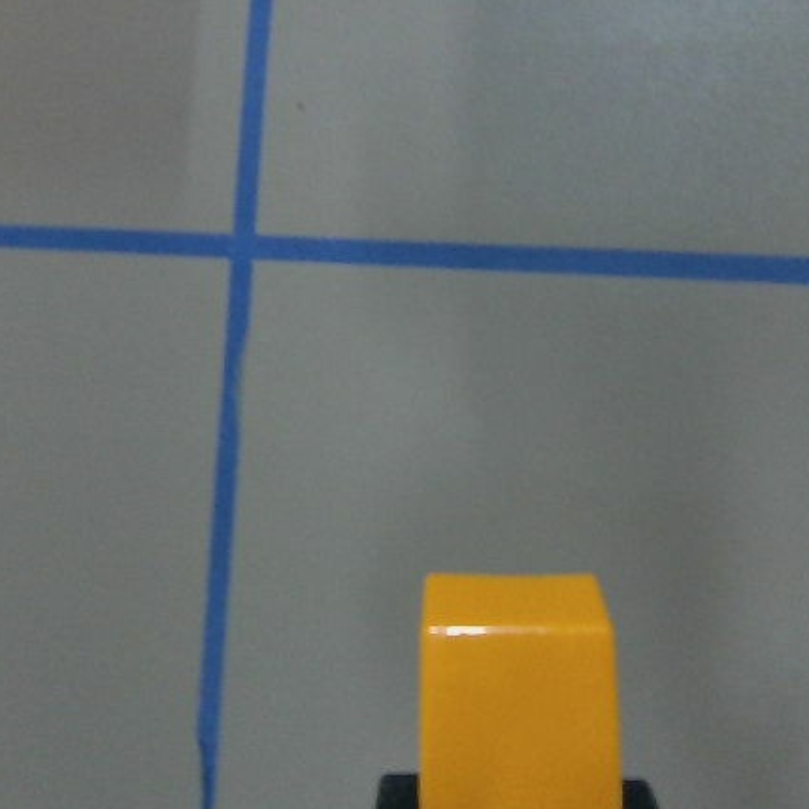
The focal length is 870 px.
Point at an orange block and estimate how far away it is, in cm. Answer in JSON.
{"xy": [519, 672], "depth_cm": 14.9}
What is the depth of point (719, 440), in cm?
31.3
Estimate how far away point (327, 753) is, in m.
0.340
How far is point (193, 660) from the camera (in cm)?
35.2
